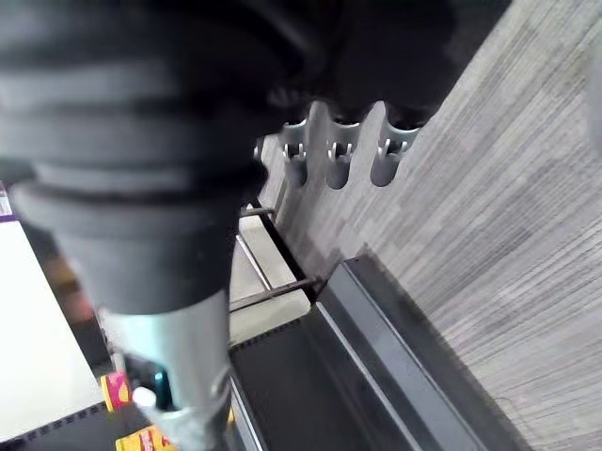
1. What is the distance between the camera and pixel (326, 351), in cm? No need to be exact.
94
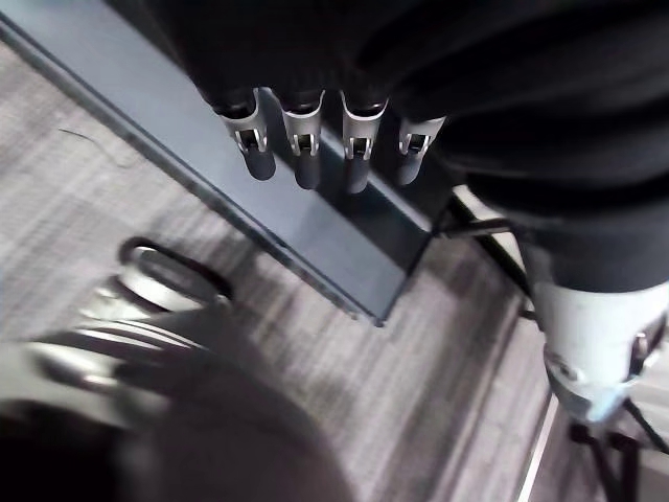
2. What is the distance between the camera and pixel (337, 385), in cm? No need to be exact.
68
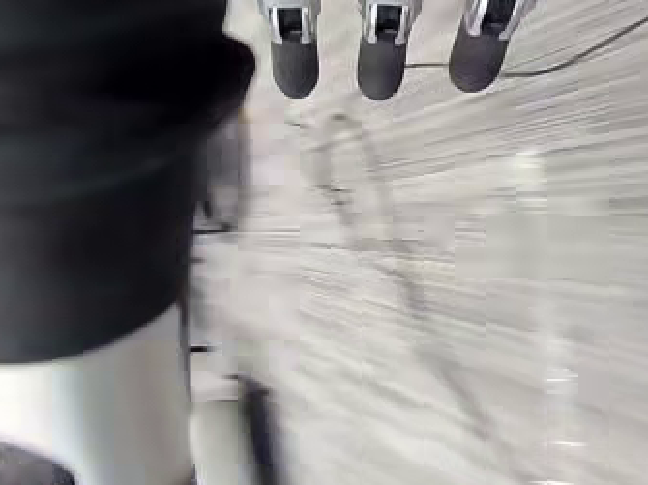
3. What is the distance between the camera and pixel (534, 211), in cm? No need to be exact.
87
